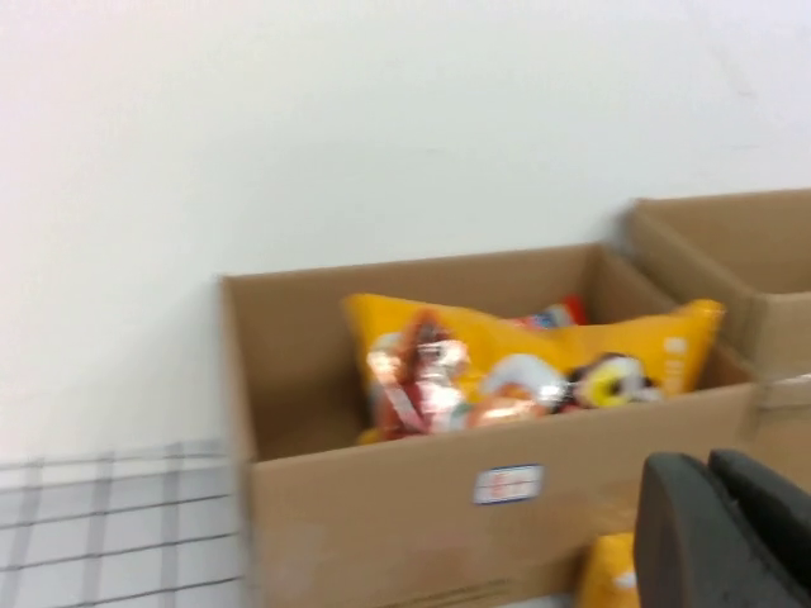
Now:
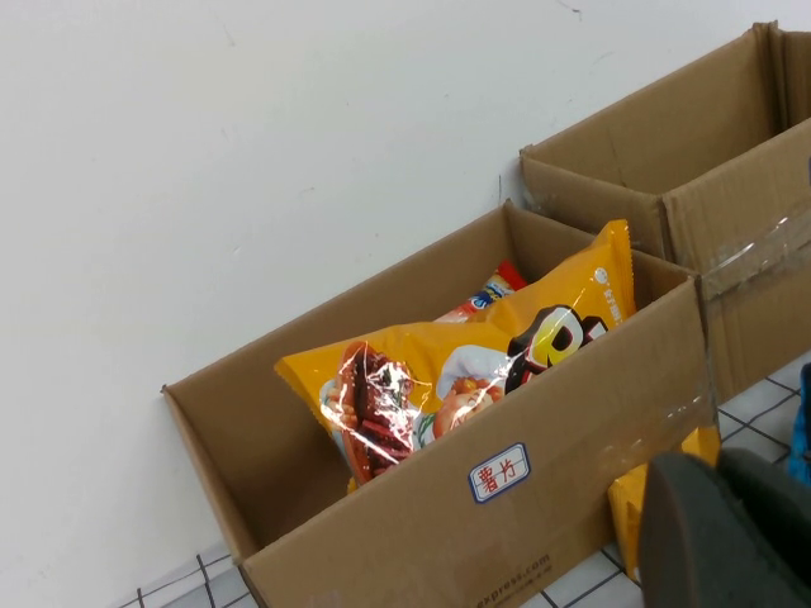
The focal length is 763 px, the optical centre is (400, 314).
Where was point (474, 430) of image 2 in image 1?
[506, 435]
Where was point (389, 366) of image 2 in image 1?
[452, 343]
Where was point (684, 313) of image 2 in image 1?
[734, 411]
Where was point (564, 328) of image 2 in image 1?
[622, 378]
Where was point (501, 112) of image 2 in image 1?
[634, 155]
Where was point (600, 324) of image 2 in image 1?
[657, 389]
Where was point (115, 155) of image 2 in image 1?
[275, 43]
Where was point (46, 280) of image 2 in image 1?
[162, 131]
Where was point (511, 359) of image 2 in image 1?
[562, 385]
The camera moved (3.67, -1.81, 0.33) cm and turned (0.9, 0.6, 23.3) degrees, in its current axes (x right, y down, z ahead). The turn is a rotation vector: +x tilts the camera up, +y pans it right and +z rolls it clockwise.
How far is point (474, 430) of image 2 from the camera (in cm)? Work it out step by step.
Match in image 1: (506, 435)
Lens distortion: small
Without the rotation = (506, 435) rotated by (-0.9, -0.6, -23.3) degrees = (540, 396)
Parallax in x = 540 − 474 = 66 px
Pixels from centre = 540 − 400 = 140 px
Depth = (focal length × move right − pixels from centre × move ahead) ÷ parallax = (763 × 3.67 − 140 × 0.33) ÷ 66 = (2800.21 − 46.2) ÷ 66 = 2754.01 ÷ 66 = 41.7 cm
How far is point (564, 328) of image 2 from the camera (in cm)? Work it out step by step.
Match in image 1: (622, 378)
Lens distortion: small
Without the rotation = (622, 378) rotated by (-0.9, -0.6, -23.3) degrees = (623, 298)
Parallax in x = 623 − 564 = 59 px
Pixels from centre = 623 − 400 = 223 px
Depth = (focal length × move right − pixels from centre × move ahead) ÷ parallax = (763 × 3.67 − 223 × 0.33) ÷ 59 = (2800.21 − 73.59) ÷ 59 = 2726.62 ÷ 59 = 46.2 cm
